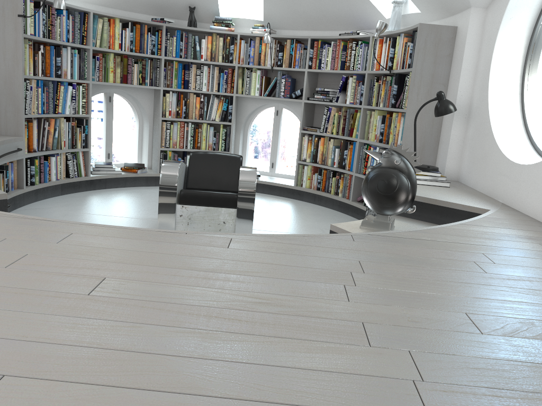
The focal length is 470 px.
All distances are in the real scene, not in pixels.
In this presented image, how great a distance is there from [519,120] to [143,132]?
181 inches

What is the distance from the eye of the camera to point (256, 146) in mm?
29364

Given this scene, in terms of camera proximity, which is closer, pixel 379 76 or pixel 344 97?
pixel 379 76

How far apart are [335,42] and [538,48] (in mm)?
13816

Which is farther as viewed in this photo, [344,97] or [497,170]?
[344,97]

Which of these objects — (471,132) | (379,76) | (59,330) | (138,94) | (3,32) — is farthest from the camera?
(138,94)

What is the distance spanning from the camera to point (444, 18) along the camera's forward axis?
14.8ft

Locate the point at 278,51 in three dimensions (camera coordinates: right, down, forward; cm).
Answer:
(10, -176, 598)

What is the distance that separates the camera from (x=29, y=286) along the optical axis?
1352mm

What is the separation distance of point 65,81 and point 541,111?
17.7 metres

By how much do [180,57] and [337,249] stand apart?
185 inches

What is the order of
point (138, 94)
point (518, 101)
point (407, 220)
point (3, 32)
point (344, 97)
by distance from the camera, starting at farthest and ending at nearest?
point (138, 94)
point (344, 97)
point (3, 32)
point (518, 101)
point (407, 220)

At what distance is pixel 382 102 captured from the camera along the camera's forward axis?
199 inches

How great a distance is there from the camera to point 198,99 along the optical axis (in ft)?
20.1

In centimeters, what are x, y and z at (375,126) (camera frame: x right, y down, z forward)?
(115, -69, 518)

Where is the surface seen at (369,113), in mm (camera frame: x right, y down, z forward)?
(1106, -847, 5256)

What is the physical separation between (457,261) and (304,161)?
4172mm

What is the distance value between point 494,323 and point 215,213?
114 inches

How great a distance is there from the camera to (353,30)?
5.75 metres

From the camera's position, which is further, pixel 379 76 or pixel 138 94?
pixel 138 94

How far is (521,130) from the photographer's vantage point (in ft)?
11.9

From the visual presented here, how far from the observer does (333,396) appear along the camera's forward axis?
972 millimetres

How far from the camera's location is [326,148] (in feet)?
19.0
